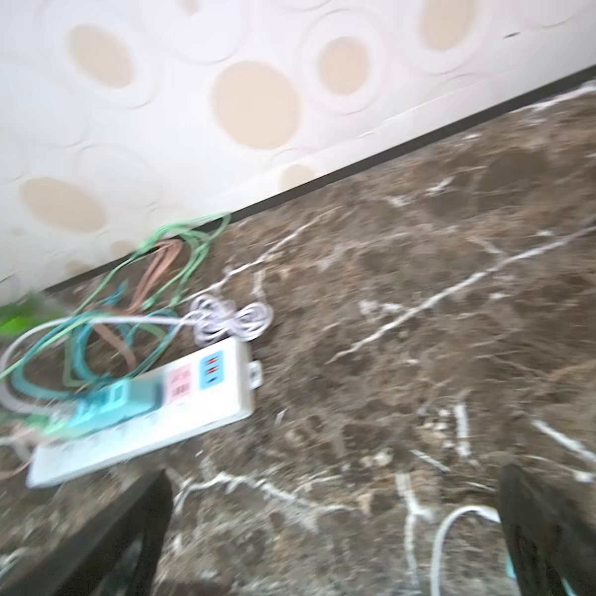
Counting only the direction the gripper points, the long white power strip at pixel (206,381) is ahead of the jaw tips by 21.4 centimetres.
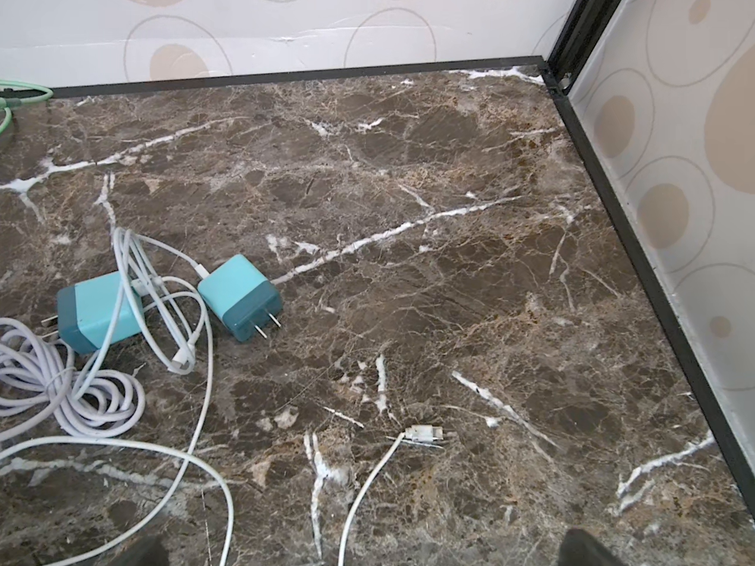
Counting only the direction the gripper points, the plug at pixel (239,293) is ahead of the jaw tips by 19.6 centimetres.
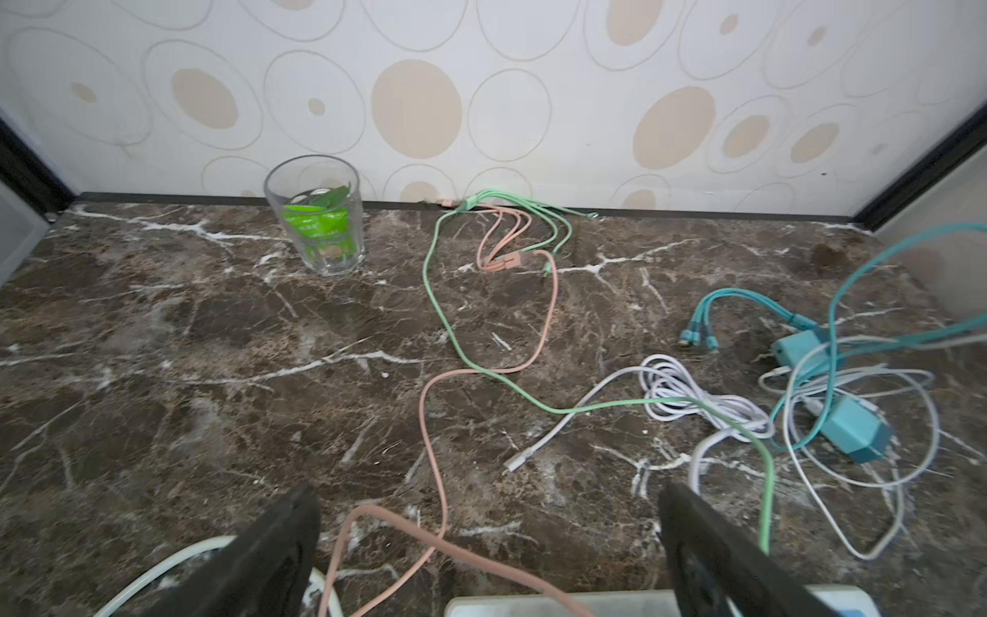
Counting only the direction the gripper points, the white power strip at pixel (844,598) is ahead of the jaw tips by 6.6 centimetres.
